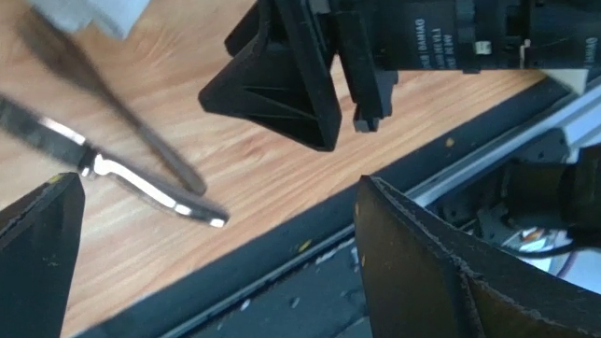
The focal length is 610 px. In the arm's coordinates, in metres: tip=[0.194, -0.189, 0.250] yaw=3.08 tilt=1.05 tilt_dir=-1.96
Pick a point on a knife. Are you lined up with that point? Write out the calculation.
Knife: at (36, 130)
Going straight down, the gripper lands at: (19, 174)
Gap right in the picture ≈ 0.008 m
Gap up in the picture ≈ 0.027 m
Picture right, in the arm's axes = (cos(yaw), sin(yaw)) = (cos(3.08), sin(3.08)) = (-0.998, 0.062)
Picture up, in the arm's axes = (-sin(yaw), cos(yaw)) = (-0.062, -0.998)
Move = gap right · picture right + gap up · picture up = 0.008 · (-0.998, 0.062) + 0.027 · (-0.062, -0.998) = (-0.010, -0.026) m
New position = tip + move = (0.194, -0.189) + (-0.010, -0.026) = (0.184, -0.215) m
Length of the move = √((-0.010)² + (-0.026)²) = 0.028 m
Lined up (within 0.02 m)? 0.028 ≥ 0.02, so no
